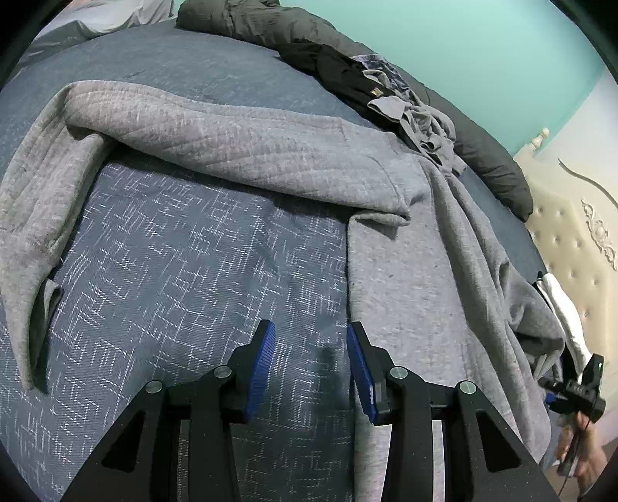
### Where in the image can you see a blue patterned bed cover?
column 193, row 270

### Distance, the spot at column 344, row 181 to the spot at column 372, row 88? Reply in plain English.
44.8 cm or so.

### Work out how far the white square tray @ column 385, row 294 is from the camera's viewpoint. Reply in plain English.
This image doesn't seem to have a white square tray in it.

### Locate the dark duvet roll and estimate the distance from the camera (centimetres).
column 491, row 162, 70.5 cm

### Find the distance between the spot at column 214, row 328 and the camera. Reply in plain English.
Somewhere near 12.0 cm.

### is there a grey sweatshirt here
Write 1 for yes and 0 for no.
1

